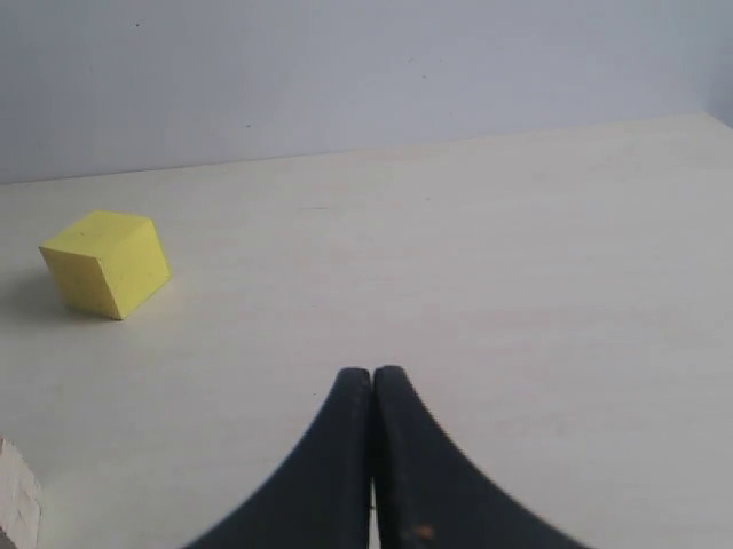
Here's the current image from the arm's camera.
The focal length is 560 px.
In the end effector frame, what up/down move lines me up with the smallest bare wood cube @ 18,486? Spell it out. Fourteen centimetres down
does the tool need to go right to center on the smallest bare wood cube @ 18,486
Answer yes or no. No
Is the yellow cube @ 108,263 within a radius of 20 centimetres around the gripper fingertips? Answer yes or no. No
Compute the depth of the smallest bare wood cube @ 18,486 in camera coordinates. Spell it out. Twenty-nine centimetres
